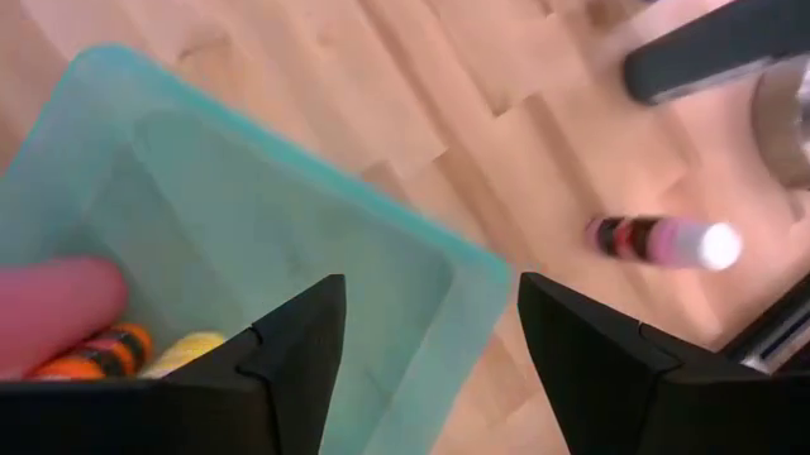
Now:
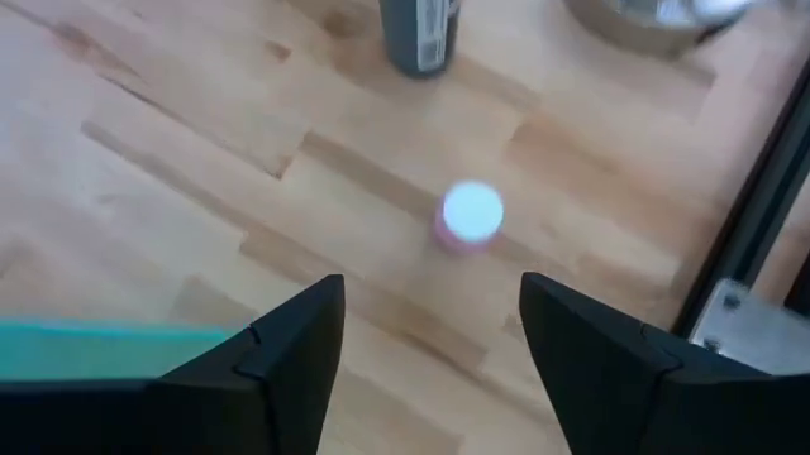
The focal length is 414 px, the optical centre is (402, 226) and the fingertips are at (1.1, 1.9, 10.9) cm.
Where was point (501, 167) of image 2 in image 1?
[655, 205]
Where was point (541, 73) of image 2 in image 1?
[711, 150]
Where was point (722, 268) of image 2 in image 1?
[755, 345]
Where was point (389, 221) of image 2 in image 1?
[561, 203]
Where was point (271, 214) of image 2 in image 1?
[475, 144]
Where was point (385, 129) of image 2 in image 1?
[594, 129]
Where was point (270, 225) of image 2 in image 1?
[471, 152]
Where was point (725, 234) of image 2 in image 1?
[763, 322]
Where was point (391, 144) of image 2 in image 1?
[592, 144]
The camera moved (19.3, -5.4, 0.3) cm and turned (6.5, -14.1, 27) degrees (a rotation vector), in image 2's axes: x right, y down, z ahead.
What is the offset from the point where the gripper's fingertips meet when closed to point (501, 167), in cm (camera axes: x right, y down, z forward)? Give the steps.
In image 1: (655, 205)
Lens distortion: small
Without the rotation = (655, 205) rotated by (-6.5, 14.1, -27) degrees = (777, 91)
Parallax in x = 777 - 501 = 276 px
Pixels from centre = 777 - 402 = 375 px
Depth = (focal length · move right - pixels from centre · move ahead) / parallax = (414 · 19.3 - 375 · 0.3) / 276 = (7990.2 - 112.5) / 276 = 7877.7 / 276 = 28.5 cm
Right of the camera = (x - centre x) · depth / focal length = (501 - 402) · 28.5 / 414 = 6.8 cm
Down from the camera = (y - centre y) · depth / focal length = (167 - 226) · 28.5 / 414 = -4.1 cm
Offset = (right, down, depth) - fingertips = (6.8, -4.1, 28.5) - (1.1, 1.9, 10.9) = (5.7, -6.0, 17.6) cm
Is that point where the fingertips would close? no
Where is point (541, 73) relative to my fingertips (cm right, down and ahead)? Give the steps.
In image 1: (711, 150)
Lens distortion: small
Without the rotation = (711, 150) rotated by (-6.5, 14.1, -27) degrees = (809, 1)
Parallax in x = 809 - 541 = 268 px
Pixels from centre = 809 - 402 = 407 px
Depth = (focal length · move right - pixels from centre · move ahead) / parallax = (414 · 19.3 - 407 · 0.3) / 268 = (7990.2 - 122.1) / 268 = 7868.1 / 268 = 29.4 cm
Right of the camera = (x - centre x) · depth / focal length = (541 - 402) · 29.4 / 414 = 9.9 cm
Down from the camera = (y - centre y) · depth / focal length = (73 - 226) · 29.4 / 414 = -10.9 cm
Offset = (right, down, depth) - fingertips = (9.9, -10.9, 29.4) - (1.1, 1.9, 10.9) = (8.8, -12.8, 18.5) cm
Is that point where the fingertips would close? no
